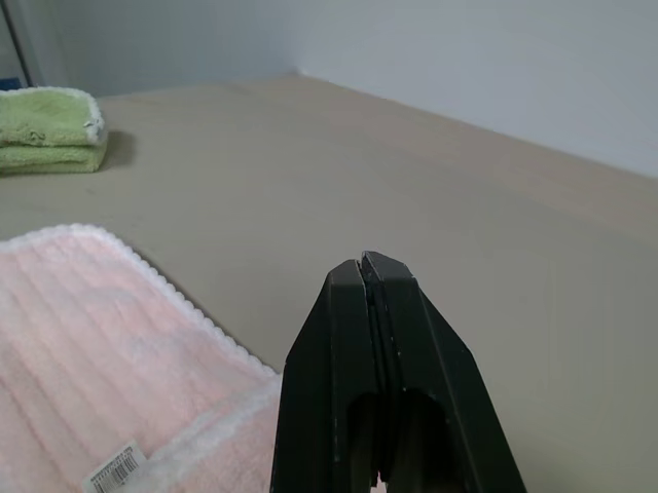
<question>What distance separates point <71, 463> from the camera? Answer in a sentence.</question>
<answer>The camera is separated from point <71, 463> by 17.5 cm.</answer>
<question>Find the distance between point <158, 314> and the camera. Answer in a sentence.</question>
<answer>From where the picture was taken, point <158, 314> is about 23.9 cm away.</answer>
<question>How much distance separates the camera from point <406, 434>? Answer in a sentence.</question>
<answer>Measured from the camera, point <406, 434> is 6.1 cm away.</answer>
<question>Relative to point <65, 392>, how far back does point <33, 270> sit? Answer in a sentence.</question>
<answer>Taking point <65, 392> as the reference, point <33, 270> is farther away by 7.5 cm.</answer>
<question>hey which is further back, point <114, 427> or point <77, 276>
Answer in a sentence.</question>
<answer>Between point <114, 427> and point <77, 276>, the greater distance from the camera belongs to point <77, 276>.</answer>
